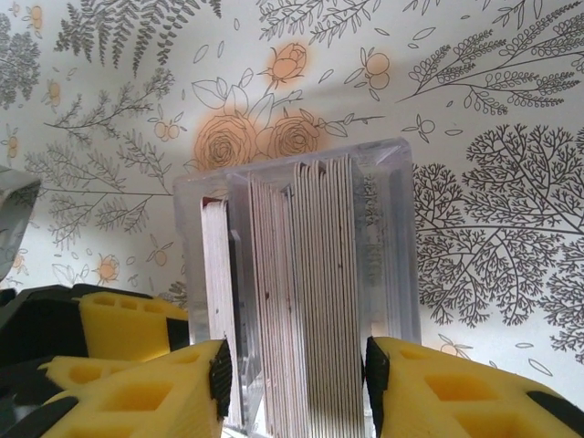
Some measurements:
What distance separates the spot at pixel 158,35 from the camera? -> 21.0 centimetres
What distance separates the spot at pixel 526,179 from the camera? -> 13.8 centimetres
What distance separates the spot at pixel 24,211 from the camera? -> 13.1 centimetres
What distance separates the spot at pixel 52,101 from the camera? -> 25.2 centimetres
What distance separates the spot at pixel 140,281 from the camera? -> 22.4 centimetres
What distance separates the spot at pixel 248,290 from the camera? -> 12.8 centimetres
